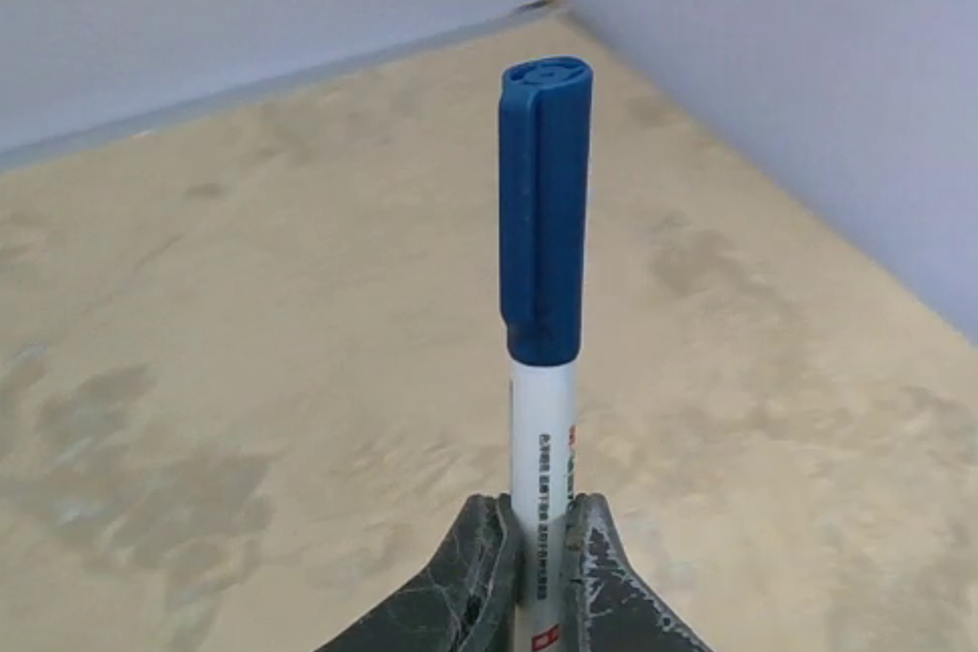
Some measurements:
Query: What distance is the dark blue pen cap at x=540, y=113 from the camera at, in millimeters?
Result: 109 millimeters
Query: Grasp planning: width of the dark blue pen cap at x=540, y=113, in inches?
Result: 0.4 inches
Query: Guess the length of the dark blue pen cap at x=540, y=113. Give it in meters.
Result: 0.042 meters
